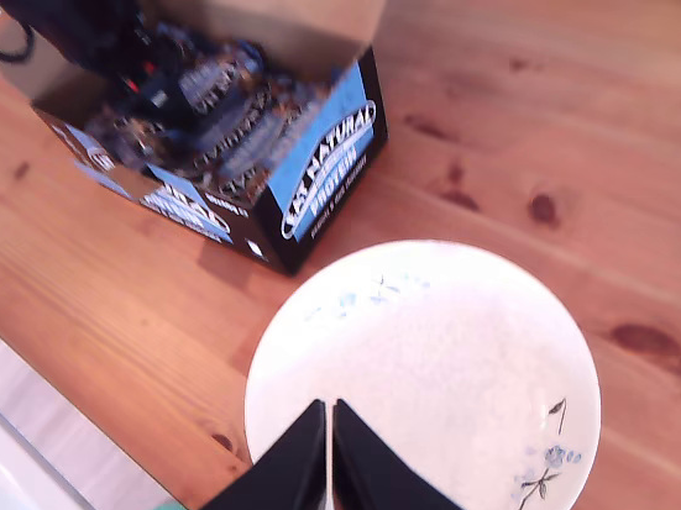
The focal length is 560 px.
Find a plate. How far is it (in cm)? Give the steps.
Position in the image: (435, 371)
Edge pixels: (267, 328), (599, 420)
Apparent size = √((599 − 267)² + (420 − 328)²) = 345 px
True size ≈ 19.2 cm
Depth = focal length × true size ÷ apparent size = 560 × 19.2 ÷ 345 = 31.2 cm
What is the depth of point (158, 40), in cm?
37.2
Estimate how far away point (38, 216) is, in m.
0.512
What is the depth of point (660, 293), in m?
0.342
